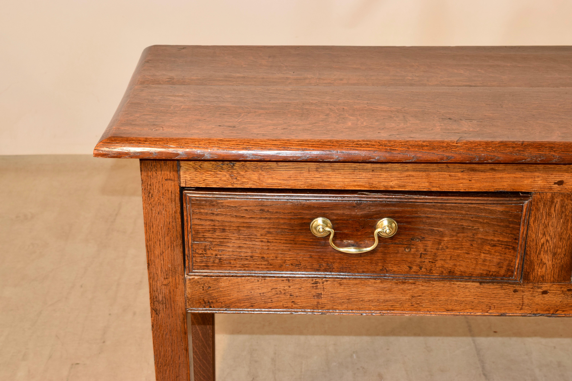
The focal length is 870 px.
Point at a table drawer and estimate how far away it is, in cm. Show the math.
Location: (355, 220)
Opposite edges: (186, 231), (524, 237)
Apparent span = sqrt((524 - 186)**2 + (237 - 231)**2) = 338 px
True span ~ 44.5 cm
Depth = focal length * true span / apparent span = 870 * 44.5 / 338 = 114.5 cm
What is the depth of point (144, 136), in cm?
109.9
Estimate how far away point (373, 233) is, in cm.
114.7
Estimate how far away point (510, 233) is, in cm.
114.2
